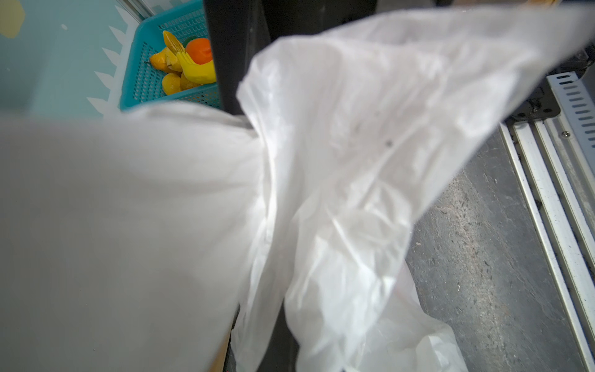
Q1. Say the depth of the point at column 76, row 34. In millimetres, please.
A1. about 411 millimetres

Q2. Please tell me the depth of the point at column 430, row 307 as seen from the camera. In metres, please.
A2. about 0.315 metres

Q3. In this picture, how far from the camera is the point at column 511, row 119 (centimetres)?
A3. about 35.3 centimetres

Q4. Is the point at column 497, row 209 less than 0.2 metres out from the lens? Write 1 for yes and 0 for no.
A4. 0

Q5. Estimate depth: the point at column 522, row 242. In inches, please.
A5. about 12.1 inches

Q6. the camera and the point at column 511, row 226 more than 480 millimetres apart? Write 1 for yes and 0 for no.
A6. 0

